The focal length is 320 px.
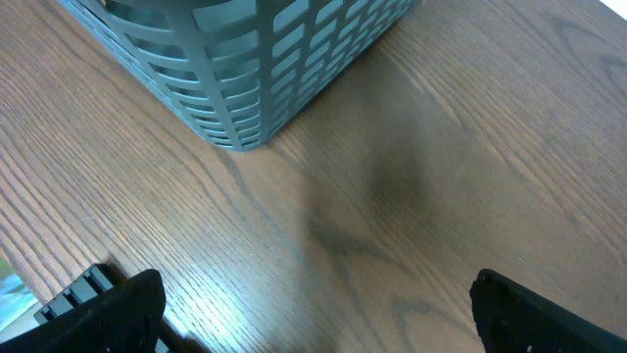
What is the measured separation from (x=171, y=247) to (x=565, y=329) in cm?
32.3

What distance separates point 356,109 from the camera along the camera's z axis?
1.257 feet

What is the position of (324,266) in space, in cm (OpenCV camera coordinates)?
(0.8, 9.2, 32.9)

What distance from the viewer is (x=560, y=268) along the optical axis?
0.357 m

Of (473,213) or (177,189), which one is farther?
(473,213)

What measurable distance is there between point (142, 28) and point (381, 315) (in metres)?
0.310

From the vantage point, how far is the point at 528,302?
7.2cm

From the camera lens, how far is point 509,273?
0.349 meters

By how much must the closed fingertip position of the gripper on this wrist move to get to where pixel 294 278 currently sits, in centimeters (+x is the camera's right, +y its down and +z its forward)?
(-2.2, 6.9, 22.7)

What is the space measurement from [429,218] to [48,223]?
39.4cm

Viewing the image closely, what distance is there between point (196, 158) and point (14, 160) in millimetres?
182

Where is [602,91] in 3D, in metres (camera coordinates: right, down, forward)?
(0.392, -0.118, 0.433)

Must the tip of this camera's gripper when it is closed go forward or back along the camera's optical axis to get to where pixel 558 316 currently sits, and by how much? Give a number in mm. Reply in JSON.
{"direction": "back", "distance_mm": 28}

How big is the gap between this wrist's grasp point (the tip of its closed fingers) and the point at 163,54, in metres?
0.135

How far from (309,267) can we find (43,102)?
0.338 m

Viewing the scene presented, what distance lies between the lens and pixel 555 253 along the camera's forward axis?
0.361 metres

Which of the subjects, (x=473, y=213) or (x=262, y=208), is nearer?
(x=262, y=208)

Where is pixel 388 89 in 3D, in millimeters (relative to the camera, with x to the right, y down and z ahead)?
(89, -109, 396)

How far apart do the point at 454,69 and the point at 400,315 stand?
1.025 ft

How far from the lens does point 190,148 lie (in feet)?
1.140

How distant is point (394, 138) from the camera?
37.8cm

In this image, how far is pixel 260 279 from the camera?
0.319 metres

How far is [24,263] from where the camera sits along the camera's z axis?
299 millimetres

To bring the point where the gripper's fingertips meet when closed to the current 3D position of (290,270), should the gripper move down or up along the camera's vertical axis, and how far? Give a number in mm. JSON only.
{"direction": "down", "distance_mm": 61}
